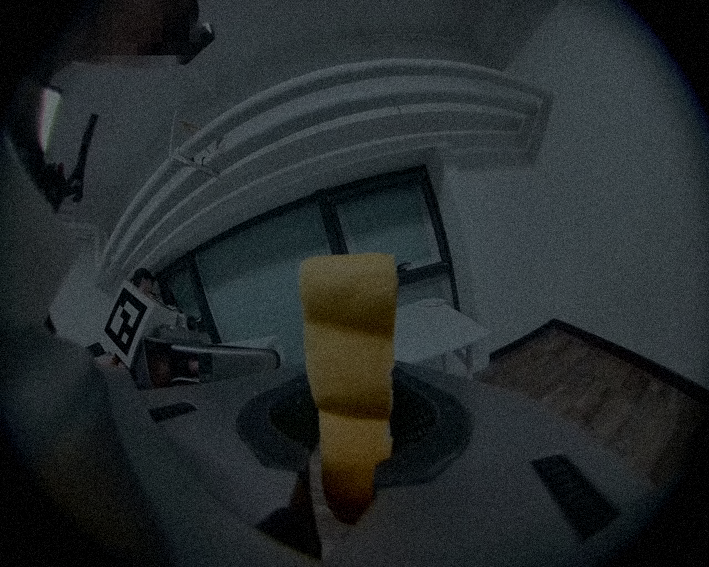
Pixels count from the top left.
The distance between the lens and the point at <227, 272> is 1.52 meters.
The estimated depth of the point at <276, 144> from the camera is 0.88 meters.
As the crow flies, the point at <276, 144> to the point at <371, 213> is 0.89 meters.
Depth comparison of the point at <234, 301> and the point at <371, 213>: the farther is the point at <234, 301>.
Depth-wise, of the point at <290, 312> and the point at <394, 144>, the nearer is the point at <394, 144>.
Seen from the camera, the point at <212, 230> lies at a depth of 1.27 meters.
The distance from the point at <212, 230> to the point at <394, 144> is 1.73 meters.
